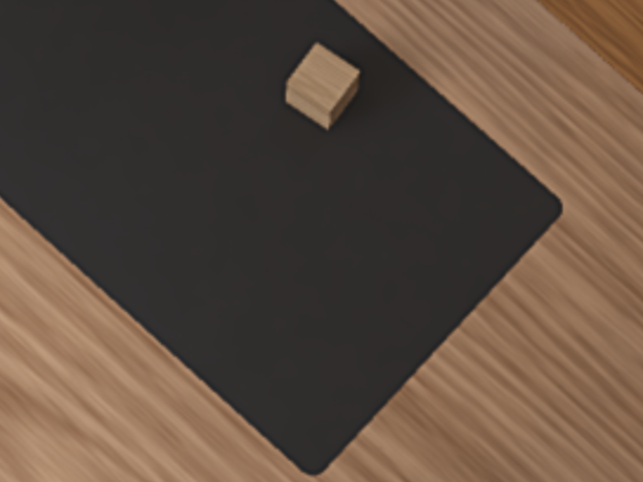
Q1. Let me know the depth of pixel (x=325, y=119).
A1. about 1.29 m

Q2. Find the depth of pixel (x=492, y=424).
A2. about 1.25 m

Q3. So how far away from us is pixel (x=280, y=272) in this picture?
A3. about 1.27 m

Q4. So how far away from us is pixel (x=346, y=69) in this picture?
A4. about 1.28 m

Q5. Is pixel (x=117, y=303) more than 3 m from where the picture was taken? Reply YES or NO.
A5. NO

